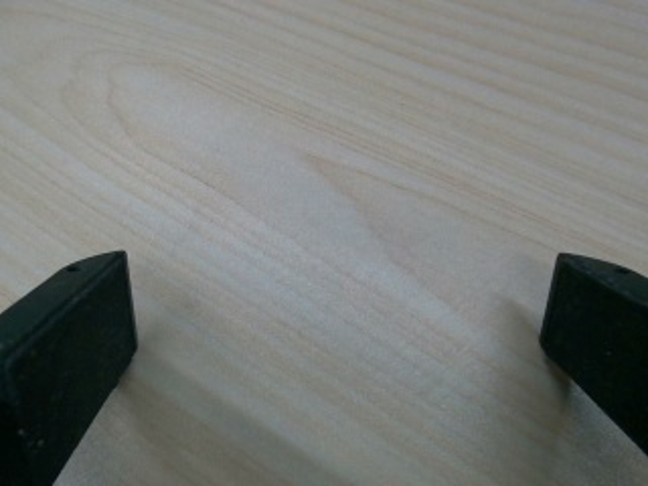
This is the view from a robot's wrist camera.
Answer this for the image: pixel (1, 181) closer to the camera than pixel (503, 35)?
yes
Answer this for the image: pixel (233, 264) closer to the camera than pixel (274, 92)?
yes
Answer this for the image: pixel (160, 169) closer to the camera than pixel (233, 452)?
no
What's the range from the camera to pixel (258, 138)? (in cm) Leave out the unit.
12.6
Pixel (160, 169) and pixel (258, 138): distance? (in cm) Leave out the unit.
2.9
